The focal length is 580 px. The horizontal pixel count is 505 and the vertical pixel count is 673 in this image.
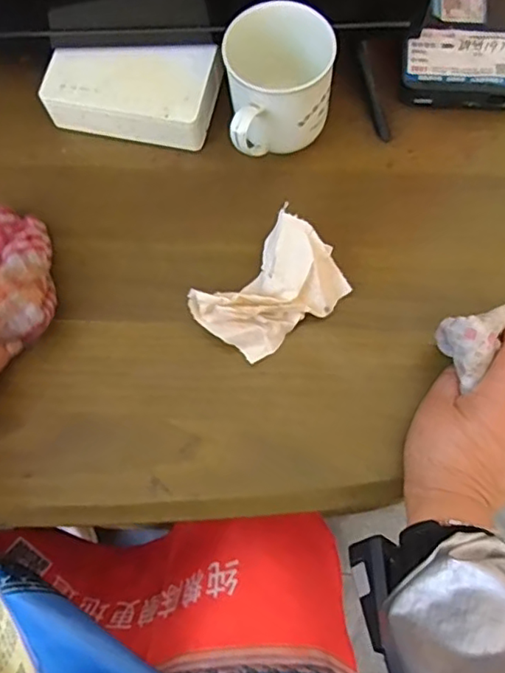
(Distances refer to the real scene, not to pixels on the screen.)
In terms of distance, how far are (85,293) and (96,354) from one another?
0.054m

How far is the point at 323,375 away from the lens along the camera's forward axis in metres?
0.429

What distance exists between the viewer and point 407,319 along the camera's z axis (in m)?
0.433

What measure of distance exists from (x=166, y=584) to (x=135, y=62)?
43.7 cm

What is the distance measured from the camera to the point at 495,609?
0.907 ft

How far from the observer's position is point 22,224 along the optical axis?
18.25 inches

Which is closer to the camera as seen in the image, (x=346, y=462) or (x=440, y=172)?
(x=346, y=462)

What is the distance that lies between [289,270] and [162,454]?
0.161 meters

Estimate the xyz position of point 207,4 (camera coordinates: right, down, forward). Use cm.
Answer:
(-3.6, -27.0, 48.6)

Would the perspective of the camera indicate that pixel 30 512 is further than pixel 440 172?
No

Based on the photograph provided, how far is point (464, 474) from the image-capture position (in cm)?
35.7

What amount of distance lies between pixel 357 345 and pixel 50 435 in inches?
9.19

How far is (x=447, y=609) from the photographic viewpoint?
0.288 metres

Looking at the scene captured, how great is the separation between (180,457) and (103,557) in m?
0.228

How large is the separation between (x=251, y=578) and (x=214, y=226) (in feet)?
0.916

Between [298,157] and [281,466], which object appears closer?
[281,466]

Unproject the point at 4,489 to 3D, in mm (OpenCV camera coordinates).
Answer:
(-173, 107, 410)

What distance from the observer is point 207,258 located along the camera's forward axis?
0.467 m

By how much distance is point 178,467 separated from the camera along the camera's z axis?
0.412m

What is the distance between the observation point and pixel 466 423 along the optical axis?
36.1 cm

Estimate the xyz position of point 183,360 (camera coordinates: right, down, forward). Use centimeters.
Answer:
(-5.1, 1.8, 44.1)
